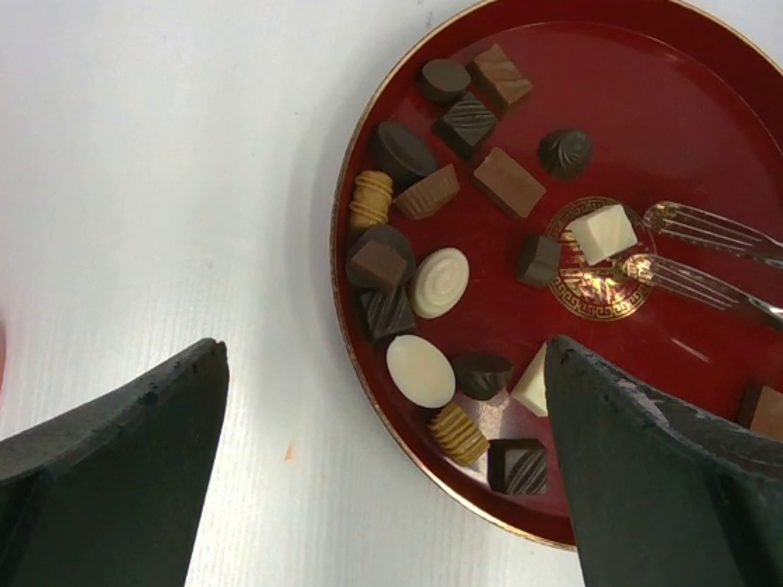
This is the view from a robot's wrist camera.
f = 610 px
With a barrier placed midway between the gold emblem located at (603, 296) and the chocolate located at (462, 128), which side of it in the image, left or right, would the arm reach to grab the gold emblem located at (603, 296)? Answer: right
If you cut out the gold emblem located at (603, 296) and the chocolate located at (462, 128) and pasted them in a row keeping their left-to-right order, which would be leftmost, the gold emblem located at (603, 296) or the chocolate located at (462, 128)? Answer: the chocolate
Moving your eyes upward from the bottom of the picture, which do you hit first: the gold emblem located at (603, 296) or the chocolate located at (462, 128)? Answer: the gold emblem
